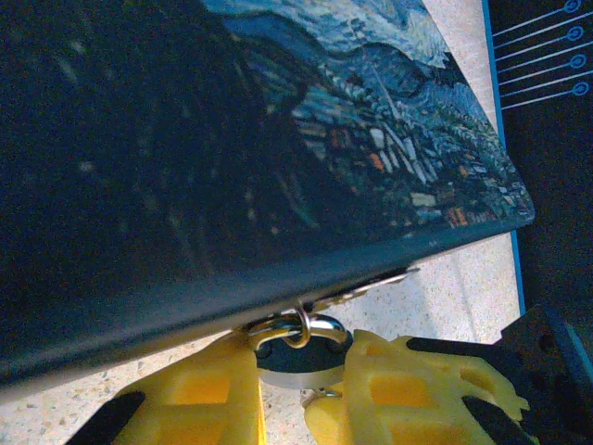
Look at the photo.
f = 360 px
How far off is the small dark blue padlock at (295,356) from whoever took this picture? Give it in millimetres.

Looks like 78 mm.

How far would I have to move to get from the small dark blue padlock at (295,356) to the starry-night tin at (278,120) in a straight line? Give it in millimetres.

It's about 50 mm.

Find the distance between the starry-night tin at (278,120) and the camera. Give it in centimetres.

5.6 cm or so.

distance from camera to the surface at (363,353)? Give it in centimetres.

Maybe 7.9 cm.

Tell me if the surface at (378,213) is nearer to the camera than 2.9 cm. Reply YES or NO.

NO

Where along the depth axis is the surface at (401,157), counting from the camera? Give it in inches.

Roughly 2.9 in.

